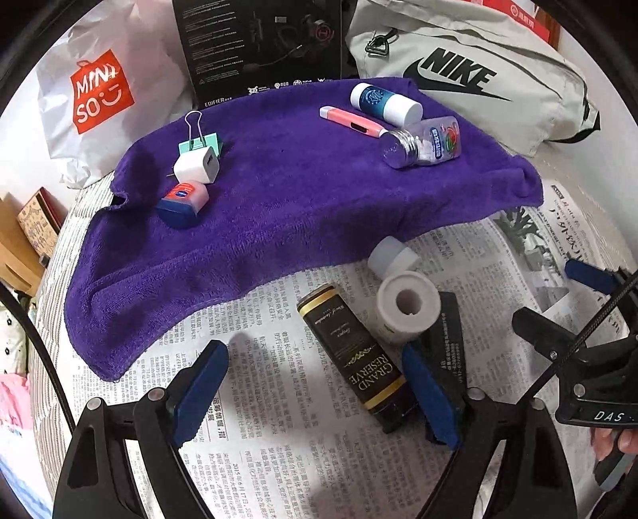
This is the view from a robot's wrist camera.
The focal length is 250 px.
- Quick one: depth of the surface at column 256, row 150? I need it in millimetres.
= 195
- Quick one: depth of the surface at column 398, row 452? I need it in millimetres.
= 89
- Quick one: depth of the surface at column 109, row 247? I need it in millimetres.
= 119
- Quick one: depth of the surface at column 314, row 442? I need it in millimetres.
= 95
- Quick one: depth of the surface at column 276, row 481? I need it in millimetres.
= 84
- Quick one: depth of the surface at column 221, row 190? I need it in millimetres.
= 172
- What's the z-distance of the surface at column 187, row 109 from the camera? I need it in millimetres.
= 249
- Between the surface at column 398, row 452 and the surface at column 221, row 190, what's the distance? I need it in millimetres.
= 204
